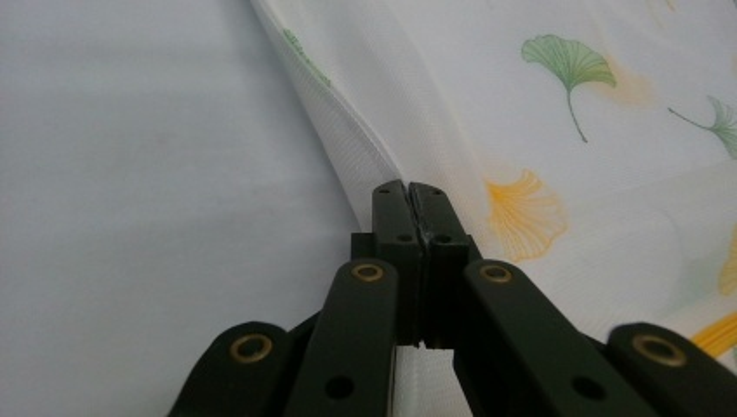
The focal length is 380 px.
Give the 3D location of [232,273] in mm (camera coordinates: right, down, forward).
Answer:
(-42, 20, 116)

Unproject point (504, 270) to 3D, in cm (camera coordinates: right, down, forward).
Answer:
(2.7, 1.2, 7.5)

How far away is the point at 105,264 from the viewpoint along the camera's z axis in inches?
4.39

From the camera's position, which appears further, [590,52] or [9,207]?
[590,52]

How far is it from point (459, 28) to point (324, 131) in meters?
0.112

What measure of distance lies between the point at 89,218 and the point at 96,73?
5.3 centimetres

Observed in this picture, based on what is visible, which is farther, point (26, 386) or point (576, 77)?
point (576, 77)

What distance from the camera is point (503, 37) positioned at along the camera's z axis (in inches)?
7.84

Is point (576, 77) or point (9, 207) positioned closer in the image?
point (9, 207)

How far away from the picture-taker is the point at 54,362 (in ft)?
0.329

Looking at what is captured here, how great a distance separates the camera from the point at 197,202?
120mm

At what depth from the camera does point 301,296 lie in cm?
10.6

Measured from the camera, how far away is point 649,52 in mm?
232

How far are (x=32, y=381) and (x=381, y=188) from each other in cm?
10.6

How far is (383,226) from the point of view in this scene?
8.8 cm

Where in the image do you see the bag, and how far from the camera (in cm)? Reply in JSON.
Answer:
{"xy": [537, 105], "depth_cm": 19.3}

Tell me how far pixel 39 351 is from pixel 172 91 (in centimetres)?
8.7

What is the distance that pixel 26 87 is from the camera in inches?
4.82
